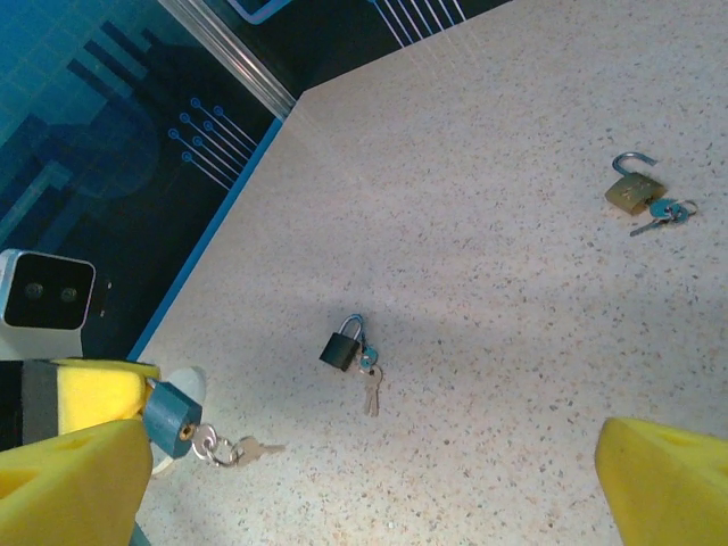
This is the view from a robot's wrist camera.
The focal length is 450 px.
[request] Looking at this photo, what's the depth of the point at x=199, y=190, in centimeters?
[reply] Roughly 81.2 centimeters from the viewpoint.
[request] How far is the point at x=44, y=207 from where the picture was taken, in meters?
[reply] It's roughly 0.653 meters from the lens.
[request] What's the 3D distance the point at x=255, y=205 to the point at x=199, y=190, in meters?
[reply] roughly 0.174 meters
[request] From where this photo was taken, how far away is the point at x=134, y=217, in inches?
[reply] About 29.1 inches.
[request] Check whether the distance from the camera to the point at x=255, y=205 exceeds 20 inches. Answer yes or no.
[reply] yes
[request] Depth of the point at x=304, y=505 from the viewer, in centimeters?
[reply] Roughly 33.1 centimeters.
